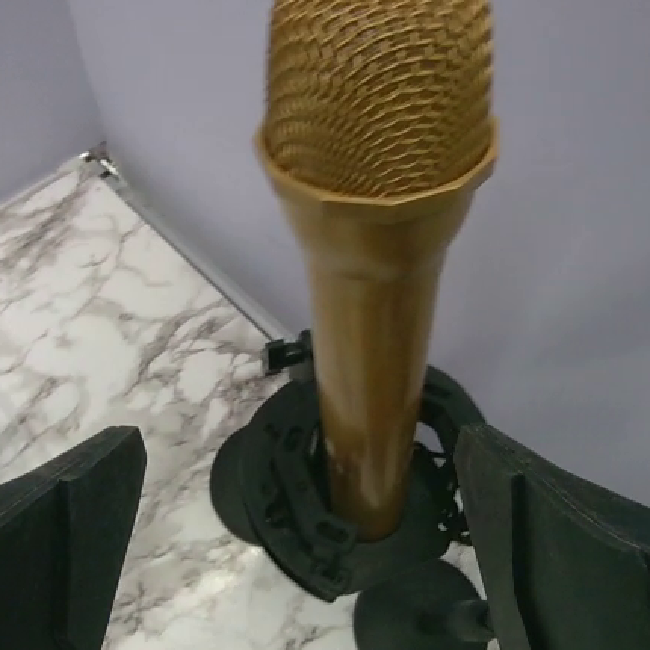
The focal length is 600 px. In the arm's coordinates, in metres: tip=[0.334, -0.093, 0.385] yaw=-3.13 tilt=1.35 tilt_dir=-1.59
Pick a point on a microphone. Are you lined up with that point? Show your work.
Microphone: at (377, 135)
Going straight down, the gripper lands at: (280, 524)
Gap right in the image ≈ 0.008 m
Gap up in the image ≈ 0.031 m
Image right, in the arm's axes = (cos(yaw), sin(yaw)) = (cos(-3.13), sin(-3.13)) = (-1.000, -0.012)
Image up, in the arm's axes = (-sin(yaw), cos(yaw)) = (0.012, -1.000)
Move = gap right × image right + gap up × image up = 0.008 × (-1.000, -0.012) + 0.031 × (0.012, -1.000) = (-0.008, -0.031) m
New position = tip + move = (0.334, -0.093) + (-0.008, -0.031) = (0.326, -0.124) m
Distance to move = √((-0.008)² + (-0.031)²) = 0.032 m
Lined up (within 0.02 m)? 0.032 ≥ 0.02, so no
